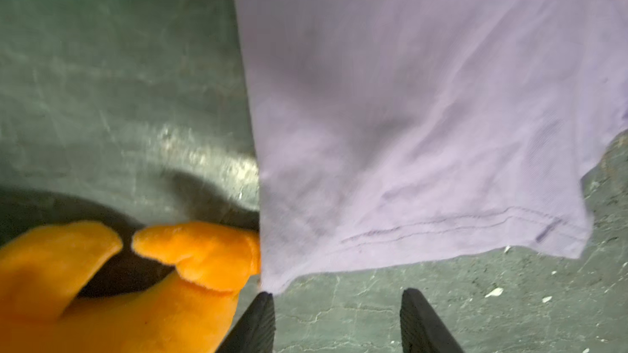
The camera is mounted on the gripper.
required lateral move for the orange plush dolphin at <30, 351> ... left
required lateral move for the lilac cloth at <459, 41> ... right
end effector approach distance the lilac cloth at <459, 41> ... 0.06 m
